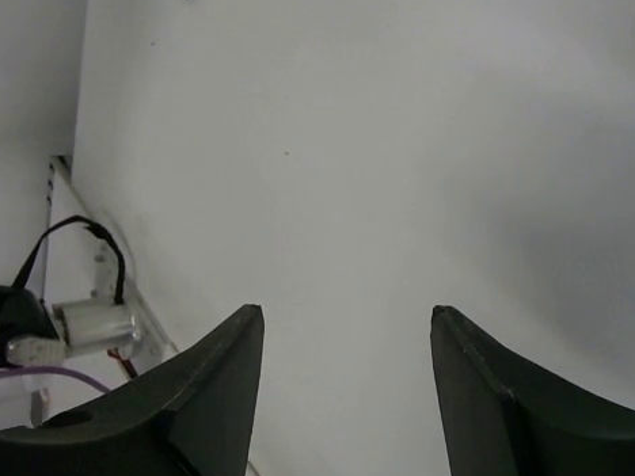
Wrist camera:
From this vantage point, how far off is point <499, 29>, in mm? From the viewpoint of this photo, point <499, 29> is 268mm away.
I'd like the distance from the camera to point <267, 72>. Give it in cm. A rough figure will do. In this image, the depth of point <267, 72> is roughly 42cm.
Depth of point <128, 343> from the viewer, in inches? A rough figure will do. The z-distance from the camera to point <128, 343> is 26in.
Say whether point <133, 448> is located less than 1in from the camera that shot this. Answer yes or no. No.
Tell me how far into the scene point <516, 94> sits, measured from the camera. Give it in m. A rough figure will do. Seen from the camera, point <516, 94> lies at a depth of 0.26m.
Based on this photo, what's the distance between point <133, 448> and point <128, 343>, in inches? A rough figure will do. The 3D distance between point <133, 448> and point <128, 343> comes to 26in.
